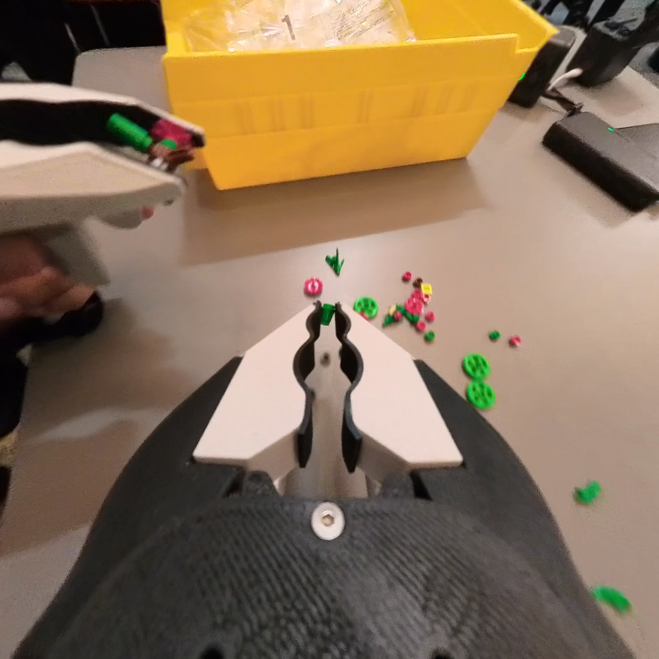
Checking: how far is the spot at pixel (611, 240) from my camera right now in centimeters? 26cm
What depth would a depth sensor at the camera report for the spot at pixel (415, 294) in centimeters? 22cm
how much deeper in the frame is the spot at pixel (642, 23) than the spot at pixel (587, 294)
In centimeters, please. 8cm
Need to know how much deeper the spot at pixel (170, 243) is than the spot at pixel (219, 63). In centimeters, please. 6cm
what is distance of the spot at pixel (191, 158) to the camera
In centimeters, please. 10cm
